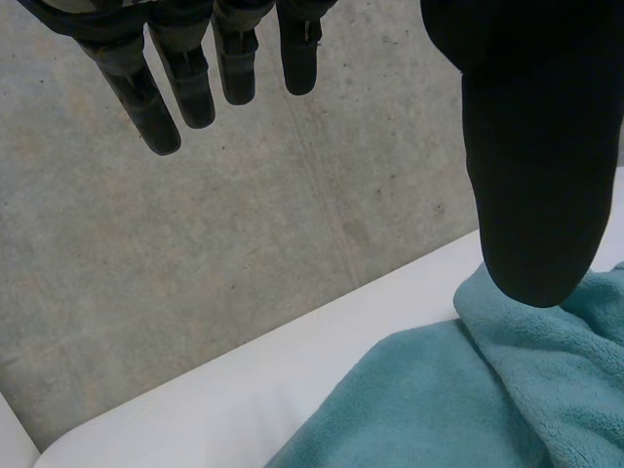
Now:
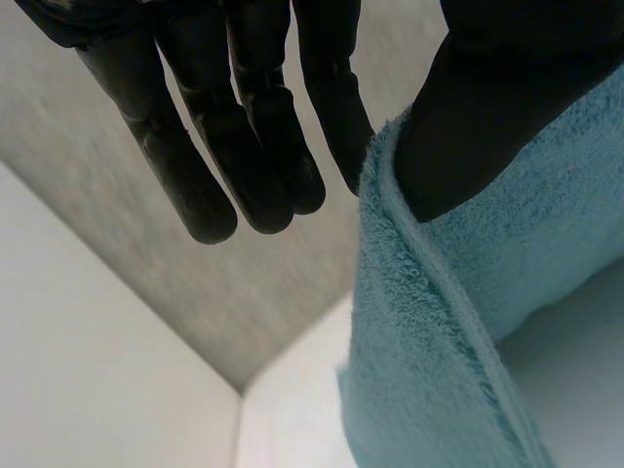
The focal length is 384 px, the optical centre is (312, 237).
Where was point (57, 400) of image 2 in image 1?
out of view
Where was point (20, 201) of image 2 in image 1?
out of view
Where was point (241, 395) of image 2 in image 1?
[38, 452]
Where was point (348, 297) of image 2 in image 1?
[203, 367]
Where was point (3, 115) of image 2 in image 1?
out of view
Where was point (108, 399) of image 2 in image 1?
out of view
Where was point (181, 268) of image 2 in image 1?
[21, 287]
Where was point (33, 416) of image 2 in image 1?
out of view
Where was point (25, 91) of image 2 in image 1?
out of view
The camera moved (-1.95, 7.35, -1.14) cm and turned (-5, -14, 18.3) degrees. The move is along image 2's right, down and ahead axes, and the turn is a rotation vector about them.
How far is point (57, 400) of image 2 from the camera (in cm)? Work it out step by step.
Same point in image 1: out of view, so can't triangulate
Depth by eye ≈ 38.4 cm
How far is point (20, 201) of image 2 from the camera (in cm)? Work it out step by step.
Same point in image 1: out of view, so can't triangulate
Depth by eye ≈ 56.9 cm
